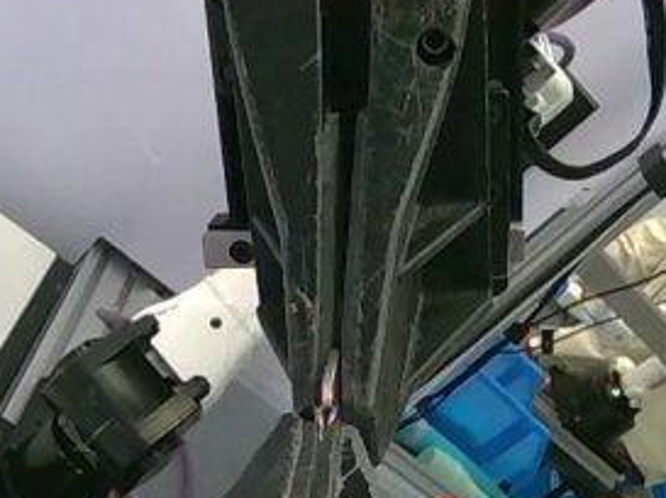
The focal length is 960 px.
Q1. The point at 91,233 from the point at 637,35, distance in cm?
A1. 48.8cm

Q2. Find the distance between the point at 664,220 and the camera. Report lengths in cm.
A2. 180.6cm

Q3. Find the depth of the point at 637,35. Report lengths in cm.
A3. 75.4cm

